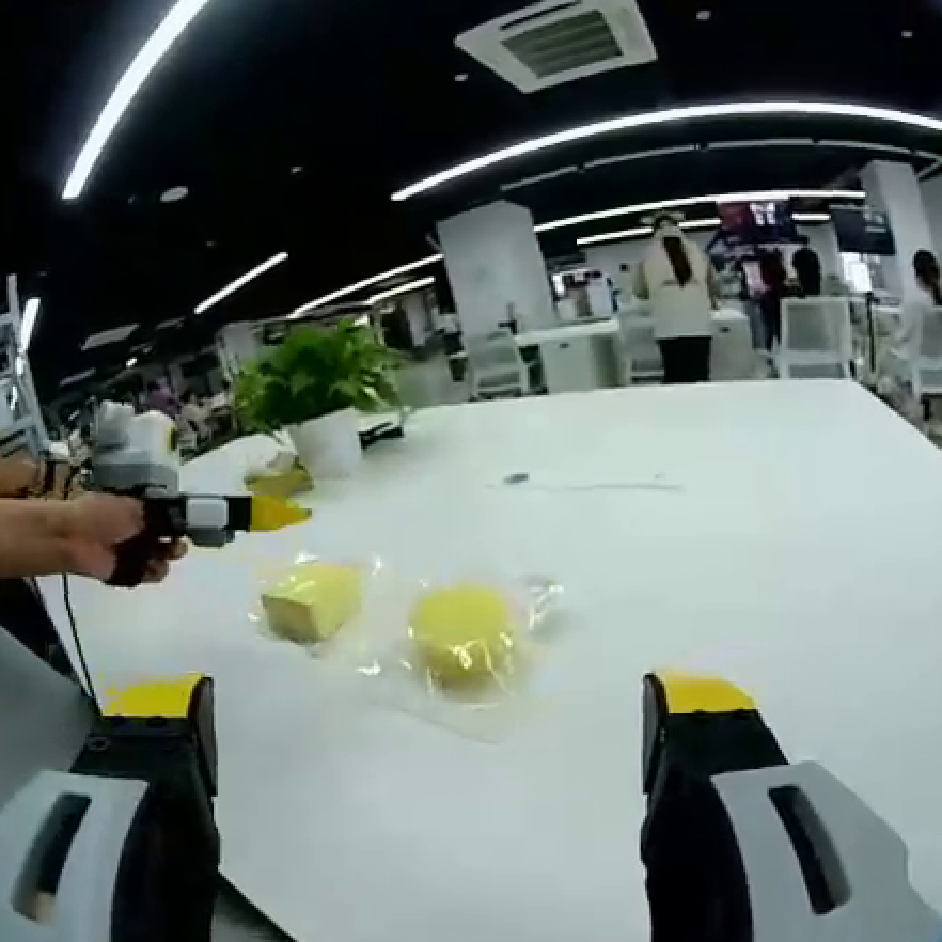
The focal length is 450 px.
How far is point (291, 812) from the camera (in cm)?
22.0
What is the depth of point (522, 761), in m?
0.229
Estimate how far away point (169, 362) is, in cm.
484.1
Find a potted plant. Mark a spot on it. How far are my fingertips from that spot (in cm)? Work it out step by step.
Where the fingertips would meet: pixel (464, 668), depth ~ 12.8 cm
Potted plant: pixel (306, 389), depth ~ 84.8 cm
Forward = object depth - fingertip depth = 84.8 - 12.8 = 72.0 cm
Right of the fingertips ~ -24.7 cm
Down from the fingertips ~ -24.0 cm
Total distance = sqrt(forward**2 + right**2 + down**2) = sqrt(72.0**2 + (-24.7)**2 + (-24.0)**2) = 79.8 cm
